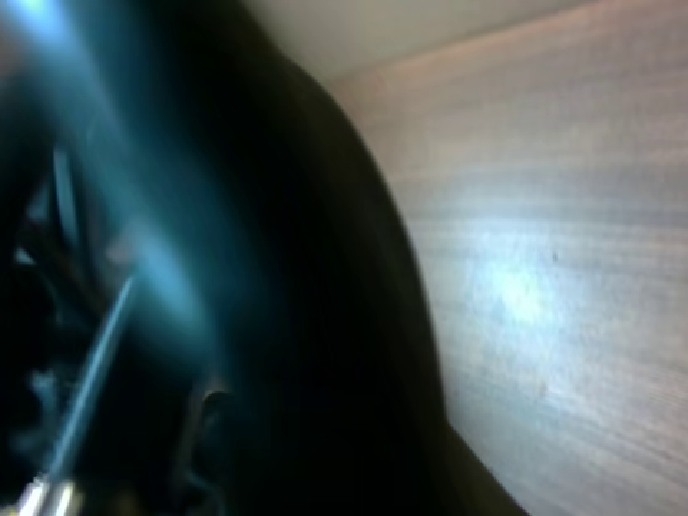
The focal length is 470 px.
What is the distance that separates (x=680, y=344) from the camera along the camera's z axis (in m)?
0.30

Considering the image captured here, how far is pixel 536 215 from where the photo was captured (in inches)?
16.42

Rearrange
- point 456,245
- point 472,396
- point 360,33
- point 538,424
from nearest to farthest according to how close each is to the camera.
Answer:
point 538,424, point 472,396, point 456,245, point 360,33

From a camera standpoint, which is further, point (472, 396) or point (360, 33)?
point (360, 33)

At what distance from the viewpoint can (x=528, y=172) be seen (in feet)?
1.44

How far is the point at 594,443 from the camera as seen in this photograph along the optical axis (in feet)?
1.05

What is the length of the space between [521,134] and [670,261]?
0.651ft

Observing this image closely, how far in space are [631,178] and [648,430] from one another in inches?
7.57

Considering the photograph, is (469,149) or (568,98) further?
(469,149)

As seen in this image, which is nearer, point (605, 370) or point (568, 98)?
point (605, 370)

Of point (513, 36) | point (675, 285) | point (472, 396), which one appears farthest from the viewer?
point (513, 36)

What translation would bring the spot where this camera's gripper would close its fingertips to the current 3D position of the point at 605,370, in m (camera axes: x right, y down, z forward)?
(0.188, 0.048, 0.236)

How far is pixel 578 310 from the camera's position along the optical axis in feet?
1.18

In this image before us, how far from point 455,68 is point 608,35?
0.19m

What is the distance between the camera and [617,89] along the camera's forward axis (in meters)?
0.39

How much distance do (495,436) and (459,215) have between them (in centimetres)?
22.2

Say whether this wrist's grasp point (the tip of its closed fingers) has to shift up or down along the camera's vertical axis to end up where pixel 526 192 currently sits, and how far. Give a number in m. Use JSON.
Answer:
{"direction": "up", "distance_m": 0.097}

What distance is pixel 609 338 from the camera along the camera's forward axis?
33.5cm

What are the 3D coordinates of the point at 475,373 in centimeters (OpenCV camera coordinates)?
(11.9, 10.4, 41.5)

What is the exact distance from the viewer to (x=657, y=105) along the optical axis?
1.189 feet

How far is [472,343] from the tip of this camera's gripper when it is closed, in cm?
35.5

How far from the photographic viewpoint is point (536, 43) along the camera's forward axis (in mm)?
482

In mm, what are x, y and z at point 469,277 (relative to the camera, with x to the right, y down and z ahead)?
(124, 19, 453)

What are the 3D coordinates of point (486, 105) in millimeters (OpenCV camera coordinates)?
(160, -171, 511)

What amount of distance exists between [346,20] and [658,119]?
43.2cm

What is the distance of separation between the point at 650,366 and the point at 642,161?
0.534 ft
